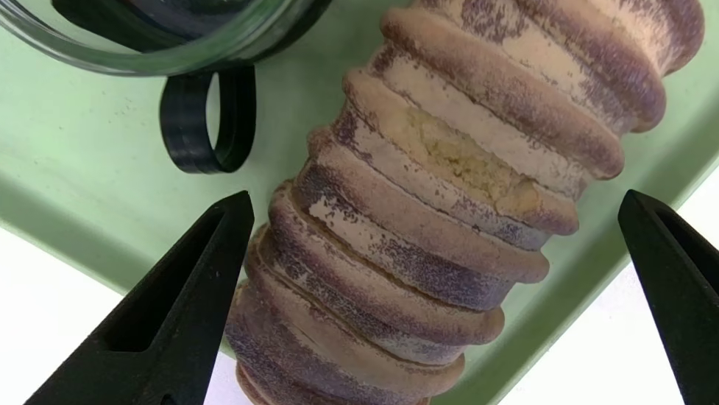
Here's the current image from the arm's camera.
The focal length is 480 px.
How far does the camera sit from the roll at x=434, y=253? The camera is 4.1in from the roll at x=434, y=253.
How far is the spot at pixel x=513, y=217 from me, looking through this camera? I'd estimate 4.0in.
Give the depth of the spot at pixel x=60, y=330 relative to the camera. Around 7.0in.
How far into the scene is the spot at pixel x=178, y=388, counting from the camera? The spot at pixel x=178, y=388 sits about 3.1in away.
Depth order question: does the spot at pixel x=466, y=152 come after the spot at pixel x=232, y=73 going away from the camera? Reply YES or NO. NO
Distance of the spot at pixel x=218, y=195 from the lens? Roughly 6.0in.
Does the gap between the lens and the spot at pixel x=335, y=18 exceed 2in? Reply YES or NO. YES
